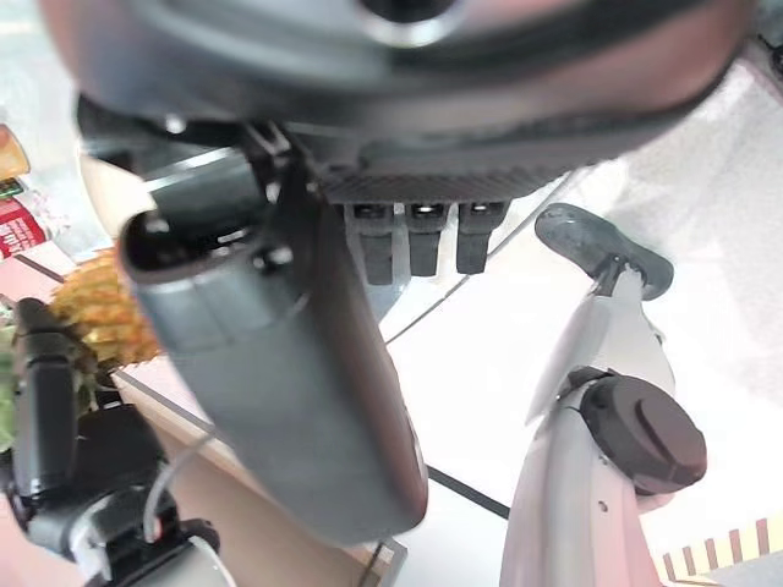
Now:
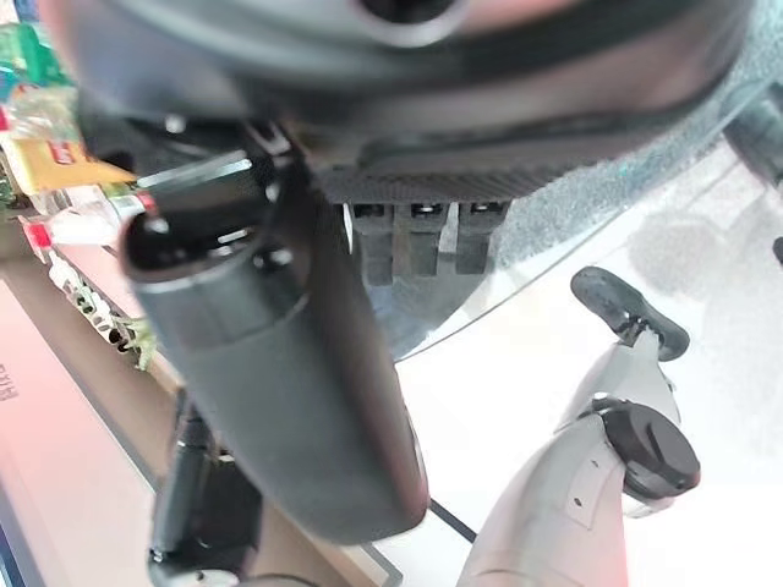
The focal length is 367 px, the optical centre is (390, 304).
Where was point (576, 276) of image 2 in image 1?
[540, 218]
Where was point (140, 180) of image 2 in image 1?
on the gripper
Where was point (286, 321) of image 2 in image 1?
on the gripper
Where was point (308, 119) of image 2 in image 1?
on the gripper
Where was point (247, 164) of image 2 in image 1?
moved
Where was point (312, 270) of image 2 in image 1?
on the gripper
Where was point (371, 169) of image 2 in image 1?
on the gripper
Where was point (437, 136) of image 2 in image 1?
on the gripper
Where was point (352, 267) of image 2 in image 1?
on the gripper
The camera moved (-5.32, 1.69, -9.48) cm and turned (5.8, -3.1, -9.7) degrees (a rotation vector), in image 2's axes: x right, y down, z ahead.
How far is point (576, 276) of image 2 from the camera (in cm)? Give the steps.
Match in image 1: (540, 218)
Lens distortion: small
Without the rotation = (540, 218) rotated by (-5.8, 3.1, 9.7) degrees = (571, 283)
Parallax in y = 283 - 276 = 7 px, too small to triangulate
Depth by eye ≈ 64.9 cm
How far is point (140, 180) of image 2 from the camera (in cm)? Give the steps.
Match in image 1: it moves with the camera, so can't triangulate
Depth by eye ≈ 6.0 cm
